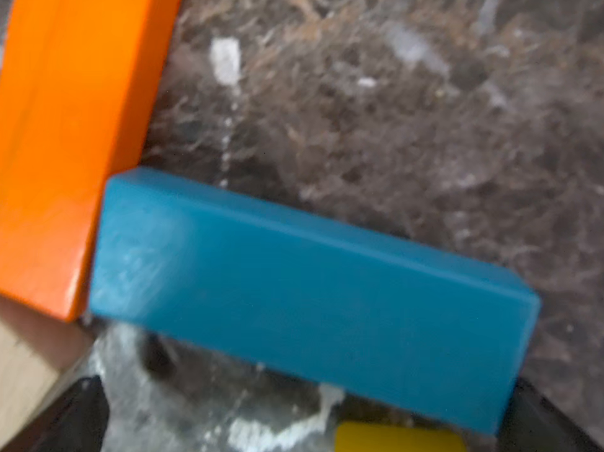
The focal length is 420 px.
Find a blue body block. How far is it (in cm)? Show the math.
Location: (323, 299)
Endpoints: (98, 234), (522, 359)
Size in pixels = √((522 - 98)² + (359 - 234)²) = 442 px
Real size ≈ 8.8 cm
Distance from the camera = focal length · real size / size in pixels = 420 · 8.8 / 442 = 8.4 cm
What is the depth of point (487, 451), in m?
0.101
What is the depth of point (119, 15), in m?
0.082
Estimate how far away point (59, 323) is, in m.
0.104
